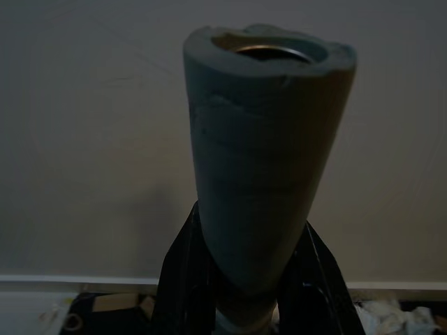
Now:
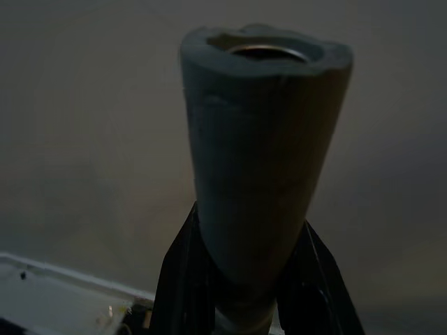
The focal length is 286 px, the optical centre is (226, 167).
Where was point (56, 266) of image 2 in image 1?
out of view
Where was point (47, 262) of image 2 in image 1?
out of view
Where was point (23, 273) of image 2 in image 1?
out of view
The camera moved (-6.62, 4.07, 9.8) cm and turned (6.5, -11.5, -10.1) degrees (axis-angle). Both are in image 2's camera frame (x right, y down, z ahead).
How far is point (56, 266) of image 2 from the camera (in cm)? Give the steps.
In image 1: out of view, so can't triangulate
Depth by eye ≈ 81.5 cm
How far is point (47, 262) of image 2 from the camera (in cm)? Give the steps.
In image 1: out of view, so can't triangulate
Depth by eye ≈ 81.8 cm
